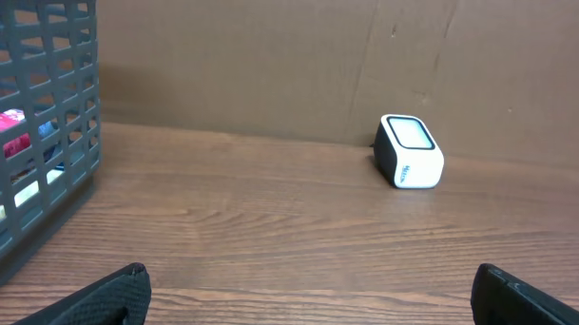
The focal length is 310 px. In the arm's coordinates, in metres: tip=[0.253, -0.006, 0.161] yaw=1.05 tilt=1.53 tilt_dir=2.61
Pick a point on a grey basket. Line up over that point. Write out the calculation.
Grey basket: pixel (49, 84)
Spot straight below the gripper: below the image
Gap right in the image ≈ -0.231 m
Gap up in the image ≈ 0.216 m
Image right, in the arm's axes = (cos(yaw), sin(yaw)) = (cos(1.05), sin(1.05)) = (0.498, 0.867)
Image up, in the arm's axes = (-sin(yaw), cos(yaw)) = (-0.867, 0.498)
Move = gap right × image right + gap up × image up = -0.231 × (0.498, 0.867) + 0.216 × (-0.867, 0.498) = (-0.302, -0.093) m
Goal = tip + move = (0.253, -0.006) + (-0.302, -0.093) = (-0.049, -0.099) m
Length of the move = √((-0.302)² + (-0.093)²) = 0.316 m
Lined up to begin with (within 0.02 m)? 0.316 ≥ 0.02, so no
